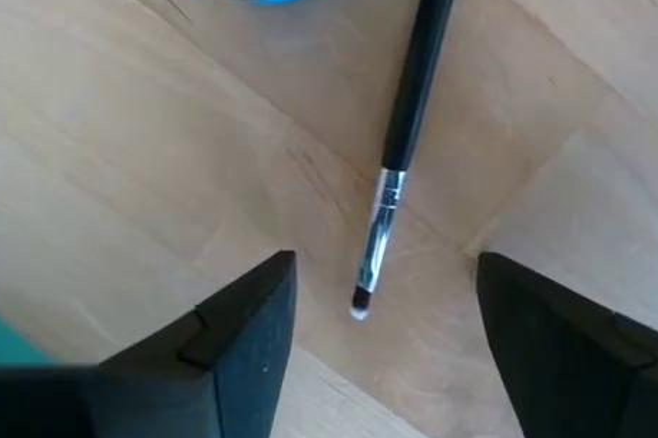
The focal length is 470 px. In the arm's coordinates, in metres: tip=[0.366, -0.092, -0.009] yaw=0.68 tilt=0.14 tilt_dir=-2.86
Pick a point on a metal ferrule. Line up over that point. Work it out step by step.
Metal ferrule: at (390, 183)
Going straight down, the gripper lands at: (394, 267)
Offset right in the picture ≈ -0.002 m
Offset up in the picture ≈ 0.022 m
Picture right, in the arm's axes = (cos(yaw), sin(yaw)) = (cos(0.68), sin(0.68)) = (0.778, 0.629)
Picture up, in the arm's axes = (-sin(yaw), cos(yaw)) = (-0.629, 0.778)
Move = offset right × picture right + offset up × picture up = -0.002 × (0.778, 0.629) + 0.022 × (-0.629, 0.778) = (-0.015, 0.016) m
New position = tip + move = (0.366, -0.092) + (-0.015, 0.016) = (0.351, -0.076) m
Length of the move = √((-0.015)² + 0.016²) = 0.022 m
Lined up before moving (within 0.02 m)? 0.022 ≥ 0.02, so no
